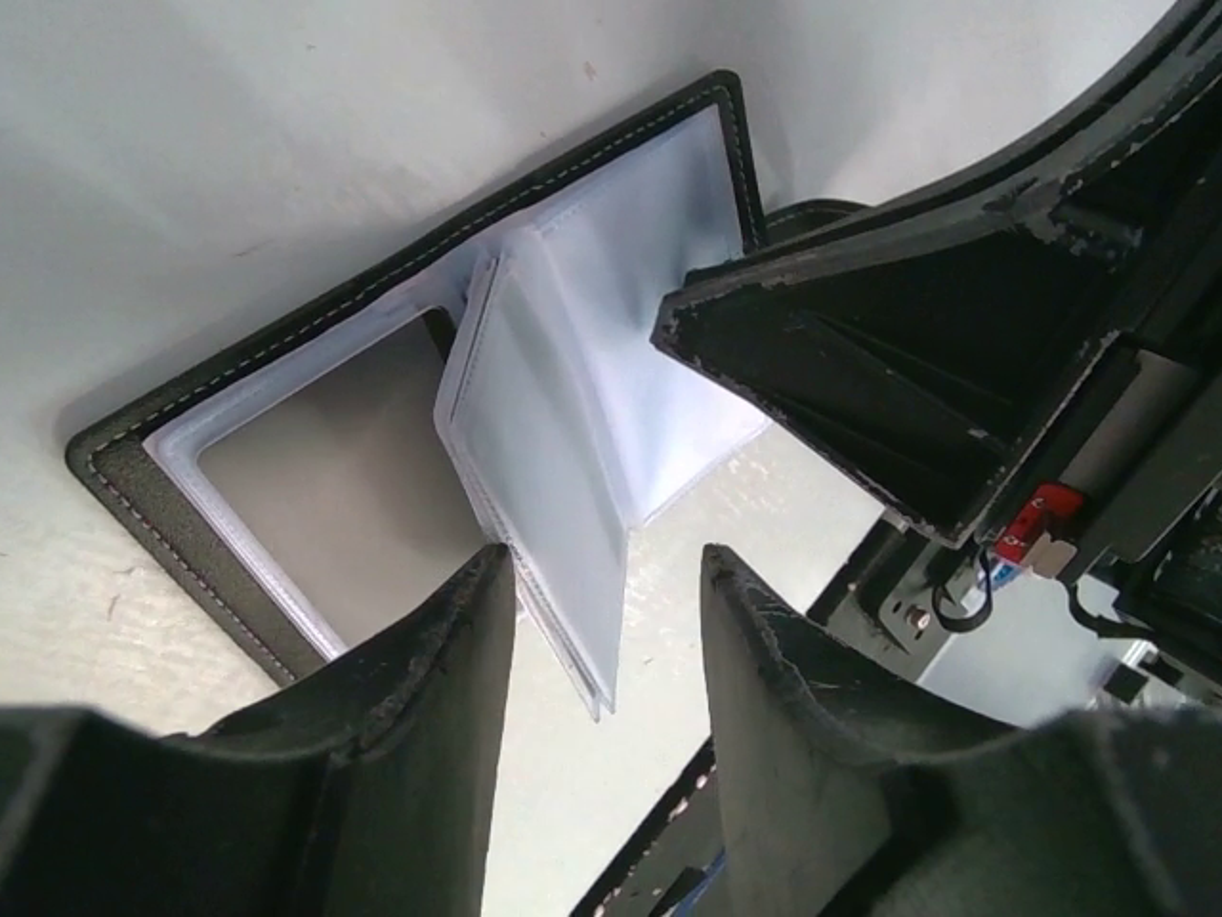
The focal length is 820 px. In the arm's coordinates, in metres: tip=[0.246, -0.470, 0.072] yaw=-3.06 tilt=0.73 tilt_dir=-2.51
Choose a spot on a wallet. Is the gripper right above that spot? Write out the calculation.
Wallet: pixel (455, 411)
Going straight down, the gripper lands at: (541, 509)
Gap right in the picture: about -0.019 m
Gap up in the picture: about 0.030 m
Picture right, in the arm's axes = (cos(yaw), sin(yaw)) = (cos(-3.06), sin(-3.06)) = (-0.997, -0.082)
Picture up, in the arm's axes = (-sin(yaw), cos(yaw)) = (0.082, -0.997)
Move = gap right * picture right + gap up * picture up = -0.019 * (-0.997, -0.082) + 0.030 * (0.082, -0.997) = (0.021, -0.028) m
Goal = tip + move = (0.246, -0.470) + (0.021, -0.028) = (0.267, -0.498) m
Distance to move = sqrt(0.021^2 + (-0.028)^2) = 0.035 m
Lined up (within 0.02 m)? 0.035 >= 0.02, so no
